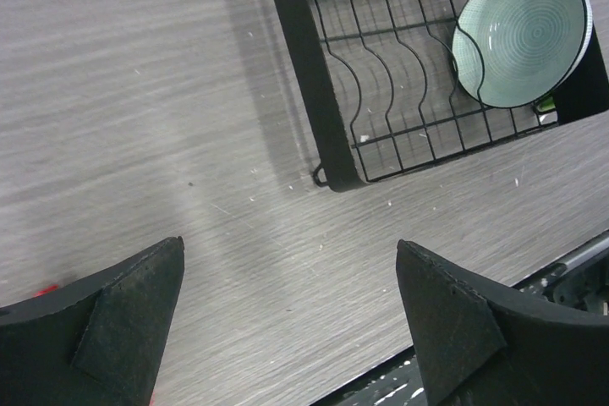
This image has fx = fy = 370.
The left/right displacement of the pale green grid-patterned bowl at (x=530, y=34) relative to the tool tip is 21.0 cm to the right.
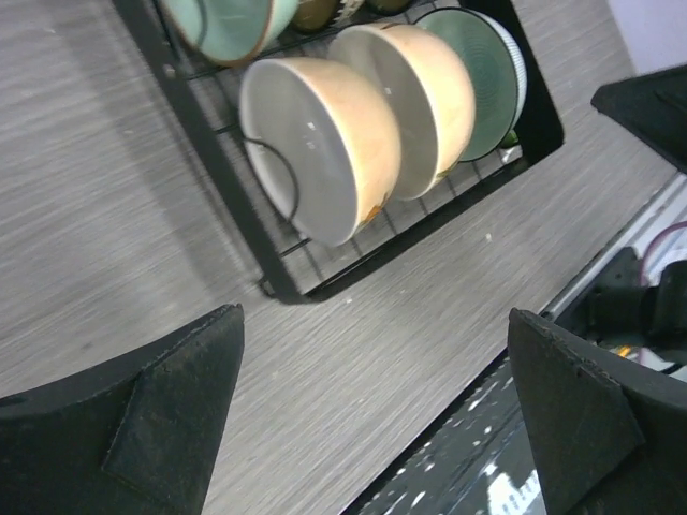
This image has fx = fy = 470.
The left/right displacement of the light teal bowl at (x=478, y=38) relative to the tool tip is 6.9 cm to the right.
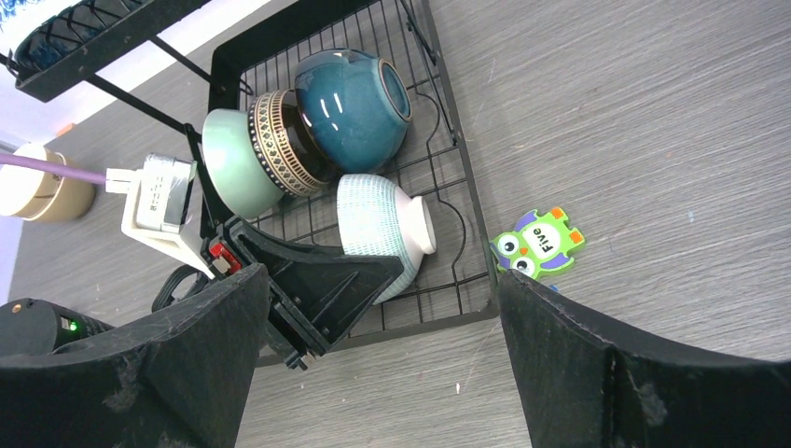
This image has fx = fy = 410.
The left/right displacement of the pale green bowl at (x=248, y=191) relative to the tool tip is 13.6 cm to the left.
